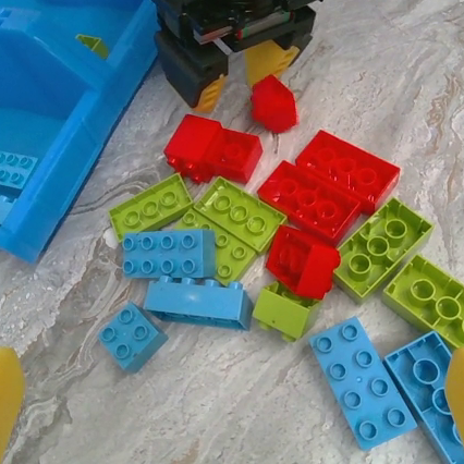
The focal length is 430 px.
[request] Is the horizontal gap from the green brick at (397, 232) to the left edge bigger than half the image width?
[reply] yes
[request] Would turning the camera to the right make the green brick at (397, 232) drift toward the edge of the frame?
[reply] no
